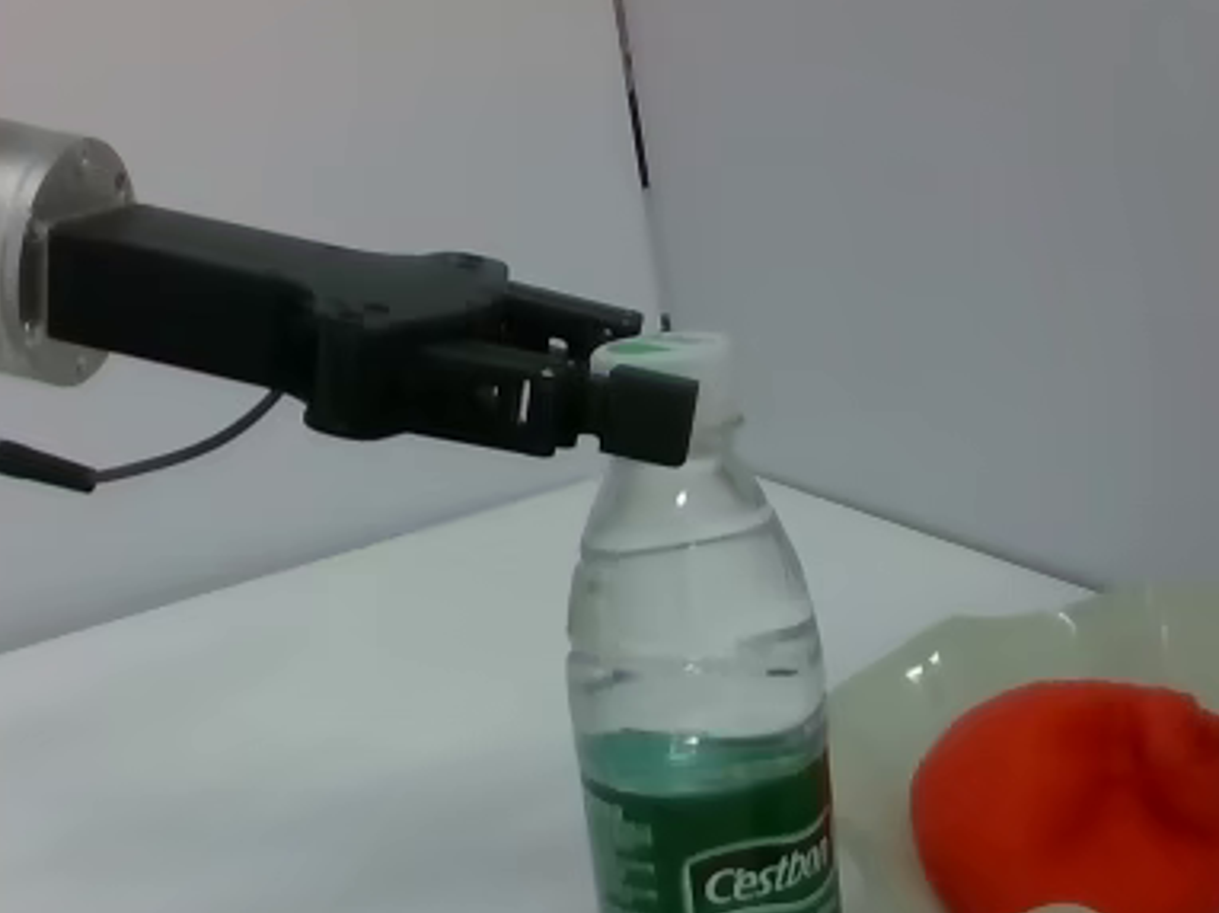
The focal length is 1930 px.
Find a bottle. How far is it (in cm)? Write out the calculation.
Location: (694, 630)
Endpoints: (578, 742), (826, 715)
Size in pixels = √((826 - 578)² + (742 - 715)²) = 249 px
True size ≈ 5.9 cm
Depth = focal length · true size / size in pixels = 1930 · 5.9 / 249 = 45.7 cm
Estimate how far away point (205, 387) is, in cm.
91.7
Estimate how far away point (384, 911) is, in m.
0.615
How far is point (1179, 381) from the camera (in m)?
0.690
